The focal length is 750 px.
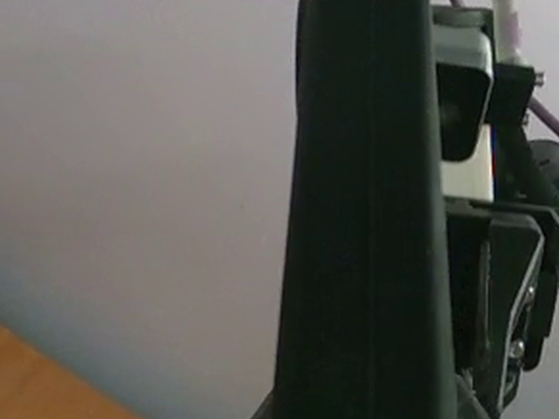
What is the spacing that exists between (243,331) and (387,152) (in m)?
0.719

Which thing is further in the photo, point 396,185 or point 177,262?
point 177,262

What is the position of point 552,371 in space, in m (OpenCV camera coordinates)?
(0.271, 0.161, 0.735)

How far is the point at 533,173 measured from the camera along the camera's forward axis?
33.0cm

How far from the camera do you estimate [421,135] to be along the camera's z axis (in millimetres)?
70

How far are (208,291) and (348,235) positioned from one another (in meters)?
0.714

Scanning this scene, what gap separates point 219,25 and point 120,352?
0.346m

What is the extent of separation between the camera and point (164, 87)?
2.389 feet

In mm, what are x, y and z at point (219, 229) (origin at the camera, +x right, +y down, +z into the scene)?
(-57, 19, 754)

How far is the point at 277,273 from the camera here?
757mm

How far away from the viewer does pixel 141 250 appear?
770 millimetres

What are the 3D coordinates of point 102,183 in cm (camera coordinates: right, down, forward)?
(-17.1, -2.7, 75.9)

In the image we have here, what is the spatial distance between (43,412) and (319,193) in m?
0.684

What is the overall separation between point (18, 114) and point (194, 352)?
0.962 ft

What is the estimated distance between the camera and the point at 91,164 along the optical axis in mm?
756

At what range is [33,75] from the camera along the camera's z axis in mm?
744

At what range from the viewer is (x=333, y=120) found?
0.070 meters

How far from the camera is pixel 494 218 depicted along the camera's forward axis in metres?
0.267

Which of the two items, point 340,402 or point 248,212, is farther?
point 248,212

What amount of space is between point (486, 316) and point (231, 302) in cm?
53.6

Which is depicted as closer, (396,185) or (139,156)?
(396,185)
